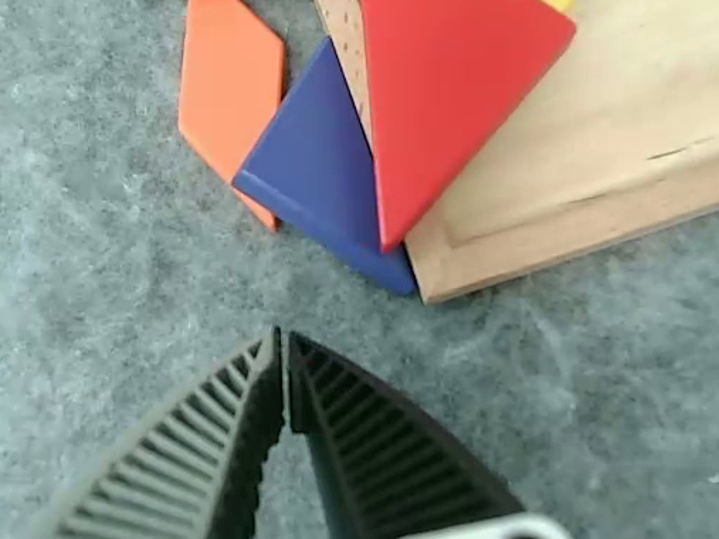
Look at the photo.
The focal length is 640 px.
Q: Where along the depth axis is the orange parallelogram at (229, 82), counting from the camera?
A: 5.8 in
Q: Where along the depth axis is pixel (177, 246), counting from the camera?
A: 5.5 in
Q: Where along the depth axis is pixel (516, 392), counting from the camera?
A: 5.3 in
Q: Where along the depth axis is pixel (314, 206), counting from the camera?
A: 5.2 in
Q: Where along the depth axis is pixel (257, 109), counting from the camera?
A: 5.7 in
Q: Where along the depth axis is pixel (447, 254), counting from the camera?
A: 5.2 in
